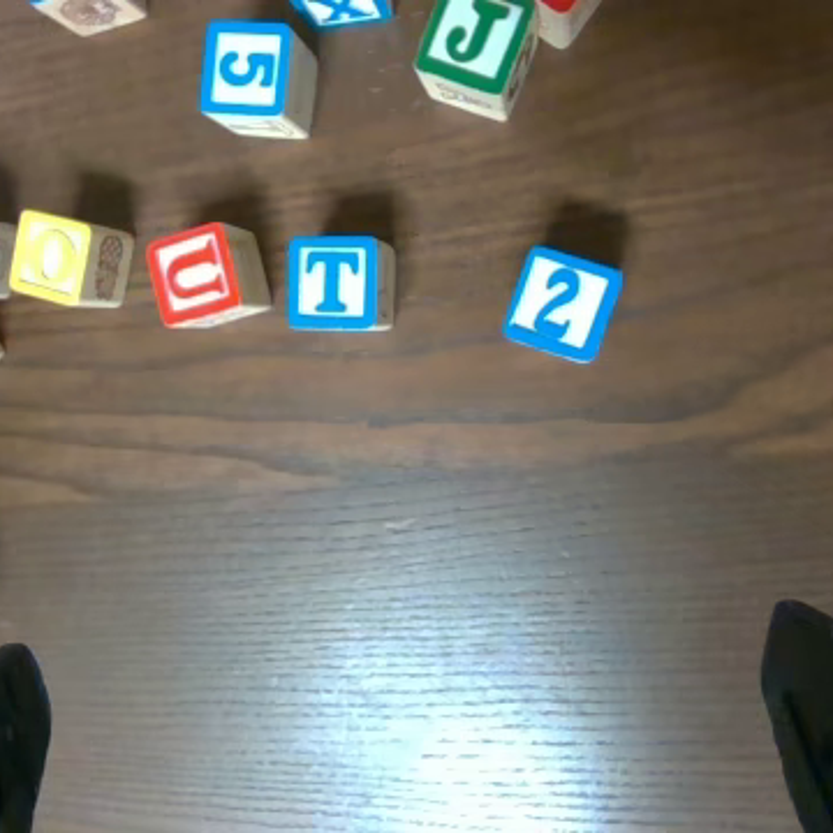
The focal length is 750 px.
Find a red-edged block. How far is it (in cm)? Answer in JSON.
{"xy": [209, 276], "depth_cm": 25.7}
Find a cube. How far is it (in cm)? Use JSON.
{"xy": [260, 70], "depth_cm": 24.6}
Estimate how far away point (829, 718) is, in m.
0.082
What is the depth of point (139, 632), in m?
0.313
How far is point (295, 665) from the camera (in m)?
0.298
